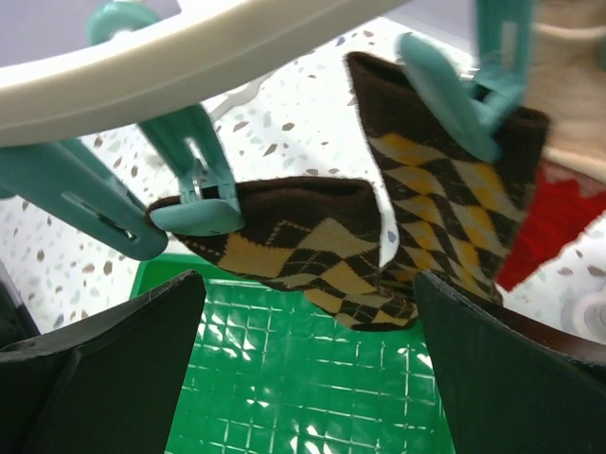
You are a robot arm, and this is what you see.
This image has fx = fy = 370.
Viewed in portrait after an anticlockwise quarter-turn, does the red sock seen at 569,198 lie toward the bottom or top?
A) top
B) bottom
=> A
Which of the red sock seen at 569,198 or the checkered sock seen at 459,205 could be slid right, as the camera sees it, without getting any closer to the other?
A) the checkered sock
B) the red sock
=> B
